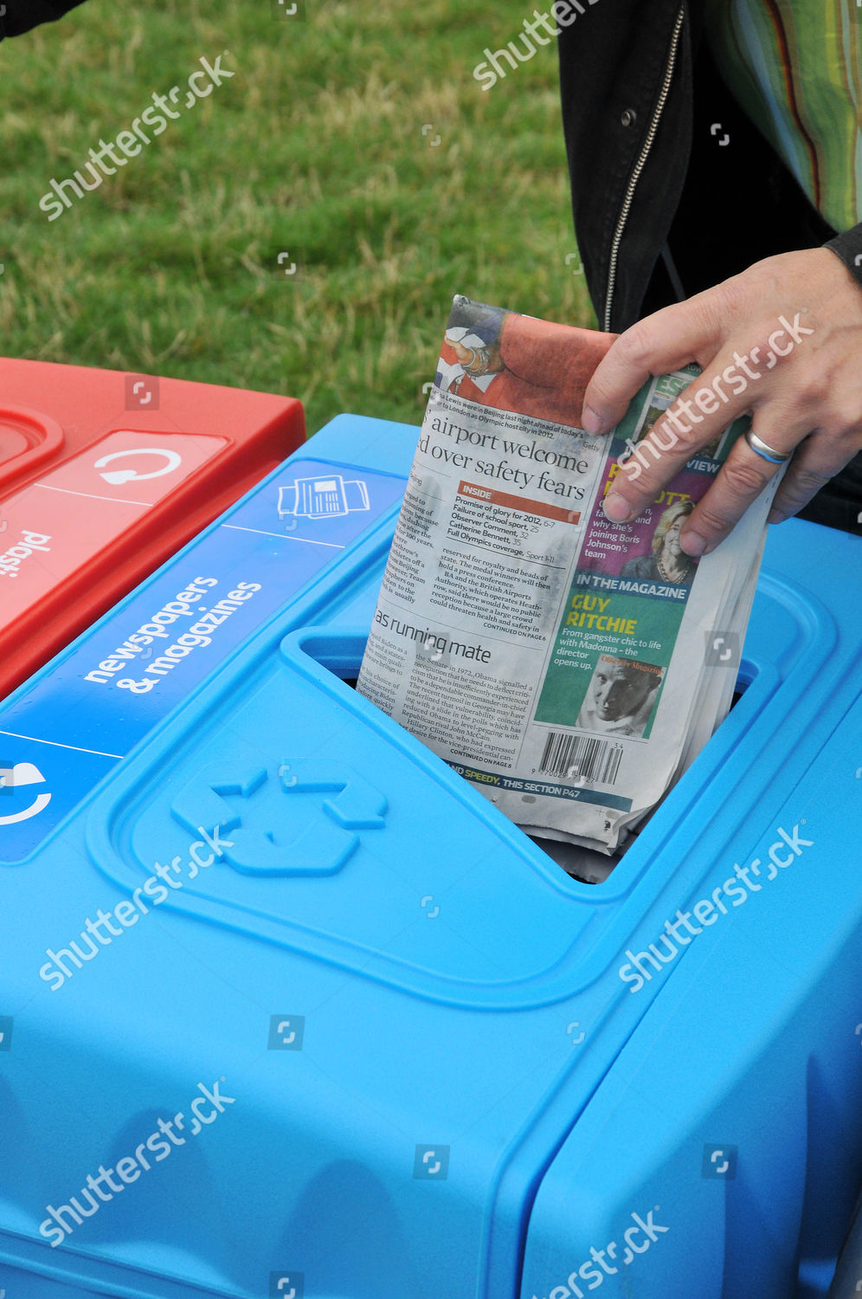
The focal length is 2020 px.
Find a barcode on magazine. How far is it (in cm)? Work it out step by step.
Position in the image: (581, 758)
Opposite edges: (543, 752), (618, 764)
Size in pixels = √((618 − 543)² + (764 − 752)²) = 76 px
Actual size ≈ 3.9 cm
Depth = focal length × actual size / size in pixels = 2020 × 3.9 / 76 = 103.7 cm
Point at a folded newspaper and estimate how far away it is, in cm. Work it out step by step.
Position in the image: (556, 590)
Opposite edges: (509, 313), (599, 875)
Size in pixels = √((599 − 509)² + (875 − 313)²) = 569 px
Actual size ≈ 28.6 cm
Depth = focal length × actual size / size in pixels = 2020 × 28.6 / 569 = 101.5 cm
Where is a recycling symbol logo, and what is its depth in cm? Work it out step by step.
Position in the image: (273, 842)
Opposite edges: (171, 811), (382, 818)
Size in pixels = √((382 − 171)² + (818 − 811)²) = 211 px
Actual size ≈ 10.0 cm
Depth = focal length × actual size / size in pixels = 2020 × 10.0 / 211 = 95.7 cm
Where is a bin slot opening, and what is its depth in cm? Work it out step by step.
Position in the image: (552, 849)
Opposite edges: (306, 649), (638, 833)
Size in pixels = √((638 − 306)² + (833 − 649)²) = 380 px
Actual size ≈ 20.1 cm
Depth = focal length × actual size / size in pixels = 2020 × 20.1 / 380 = 106.8 cm
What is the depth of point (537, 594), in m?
1.013
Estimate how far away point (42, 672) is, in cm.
106.7
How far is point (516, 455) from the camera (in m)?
0.993
